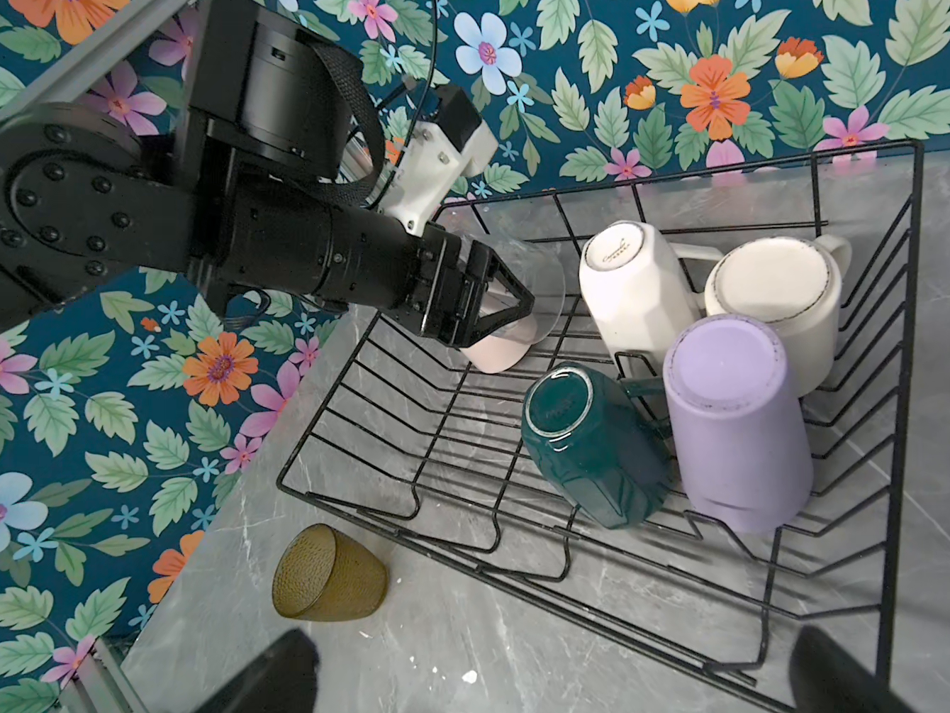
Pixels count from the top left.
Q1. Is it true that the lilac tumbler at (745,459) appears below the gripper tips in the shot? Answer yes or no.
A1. no

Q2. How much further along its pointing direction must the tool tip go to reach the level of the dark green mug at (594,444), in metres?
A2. around 0.181 m

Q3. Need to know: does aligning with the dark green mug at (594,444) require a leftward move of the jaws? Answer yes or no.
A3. no

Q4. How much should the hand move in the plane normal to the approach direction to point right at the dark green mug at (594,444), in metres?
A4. right: 0.032 m, then down: 0.073 m

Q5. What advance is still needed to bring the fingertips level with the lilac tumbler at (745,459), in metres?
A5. around 0.151 m

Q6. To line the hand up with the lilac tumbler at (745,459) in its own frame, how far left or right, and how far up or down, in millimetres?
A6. right: 109 mm, then down: 61 mm

